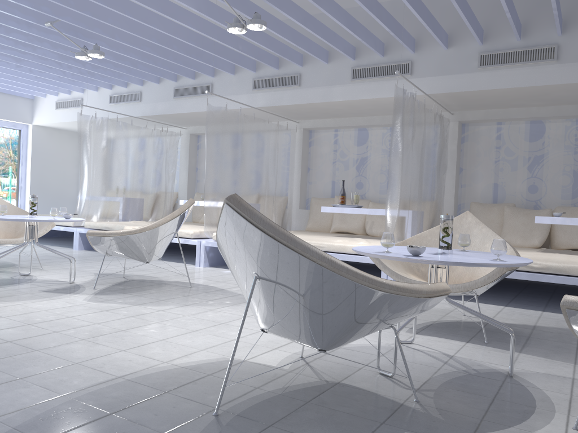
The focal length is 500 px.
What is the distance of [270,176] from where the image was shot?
675 centimetres

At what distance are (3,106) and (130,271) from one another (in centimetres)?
548

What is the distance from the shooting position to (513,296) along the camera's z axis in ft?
15.2

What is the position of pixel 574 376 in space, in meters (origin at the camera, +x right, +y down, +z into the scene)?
(1.33, 0.74, 2.32)

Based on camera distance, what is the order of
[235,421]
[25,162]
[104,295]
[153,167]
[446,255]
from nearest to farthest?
[235,421], [446,255], [104,295], [153,167], [25,162]

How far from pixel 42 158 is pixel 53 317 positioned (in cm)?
727

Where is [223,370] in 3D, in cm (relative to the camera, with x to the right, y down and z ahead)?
(-28, 67, 217)

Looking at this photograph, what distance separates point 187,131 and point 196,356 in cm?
658

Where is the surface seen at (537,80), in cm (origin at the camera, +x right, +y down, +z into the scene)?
(238, -130, 479)

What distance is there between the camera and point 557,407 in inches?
75.6

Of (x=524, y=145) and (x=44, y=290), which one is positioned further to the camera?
(x=524, y=145)

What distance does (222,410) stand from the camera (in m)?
1.74

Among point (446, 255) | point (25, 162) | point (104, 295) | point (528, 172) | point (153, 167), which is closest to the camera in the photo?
point (446, 255)

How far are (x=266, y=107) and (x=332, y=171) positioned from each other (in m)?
1.41

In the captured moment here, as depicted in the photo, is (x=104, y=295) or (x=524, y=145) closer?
(x=104, y=295)

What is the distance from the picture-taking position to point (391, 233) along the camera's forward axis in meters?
2.29

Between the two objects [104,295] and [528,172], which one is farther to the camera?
[528,172]

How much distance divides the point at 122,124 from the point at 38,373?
19.2 feet

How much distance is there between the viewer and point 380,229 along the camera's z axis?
637 centimetres

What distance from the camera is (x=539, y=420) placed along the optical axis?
5.89ft

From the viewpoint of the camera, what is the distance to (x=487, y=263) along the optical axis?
6.64 feet

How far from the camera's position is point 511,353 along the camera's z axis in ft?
7.38

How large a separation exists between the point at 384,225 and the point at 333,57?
2154mm
